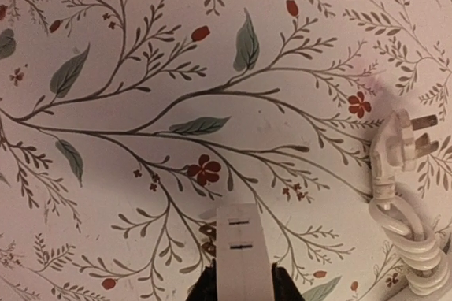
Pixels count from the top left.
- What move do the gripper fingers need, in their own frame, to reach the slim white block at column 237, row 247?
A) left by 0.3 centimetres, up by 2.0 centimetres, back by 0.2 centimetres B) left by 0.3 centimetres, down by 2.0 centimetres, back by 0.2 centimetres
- A)
